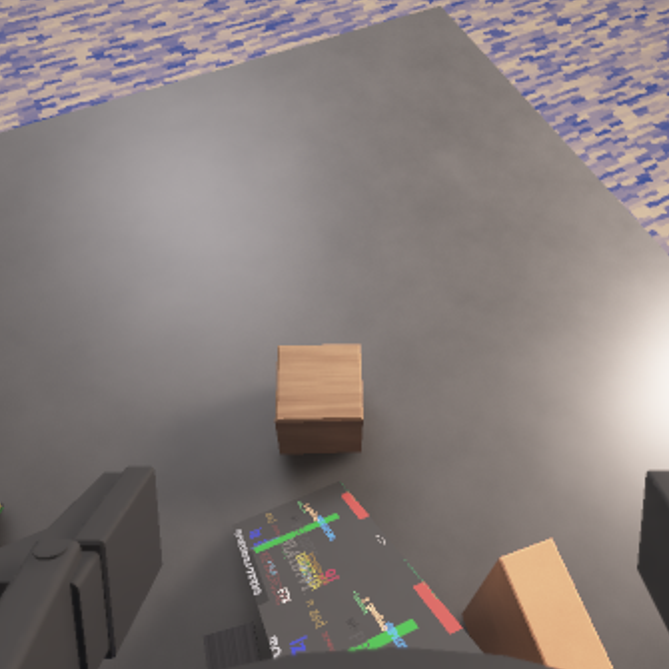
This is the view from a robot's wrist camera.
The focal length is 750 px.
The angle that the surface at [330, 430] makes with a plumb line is 1°.
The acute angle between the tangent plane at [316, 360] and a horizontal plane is 0°.
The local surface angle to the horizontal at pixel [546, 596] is 0°.
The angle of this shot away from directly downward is 31°.
